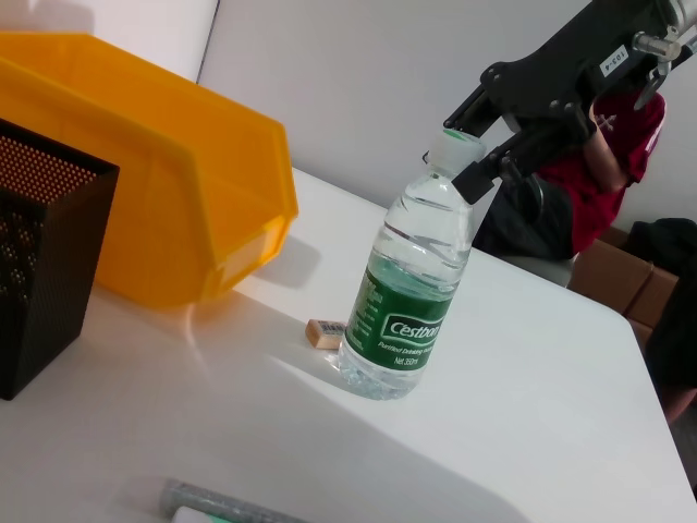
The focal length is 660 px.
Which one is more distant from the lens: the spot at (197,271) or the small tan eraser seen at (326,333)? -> the small tan eraser seen at (326,333)
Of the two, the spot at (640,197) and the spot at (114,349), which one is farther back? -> the spot at (640,197)
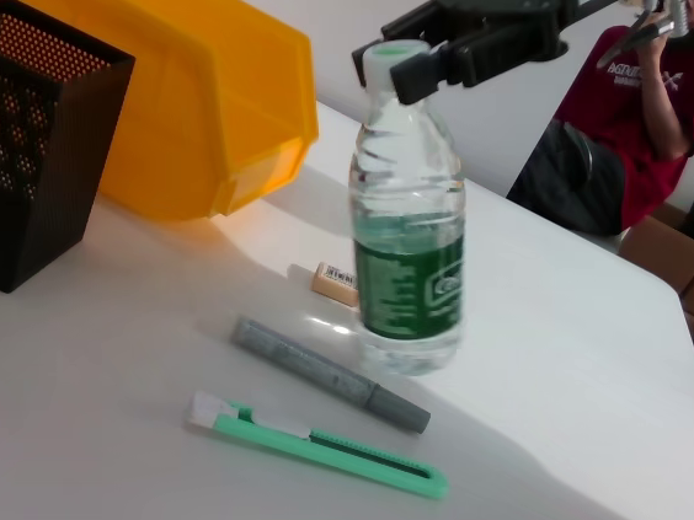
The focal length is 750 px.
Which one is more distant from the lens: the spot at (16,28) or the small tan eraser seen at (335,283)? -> the small tan eraser seen at (335,283)
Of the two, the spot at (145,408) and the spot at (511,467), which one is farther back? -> the spot at (511,467)
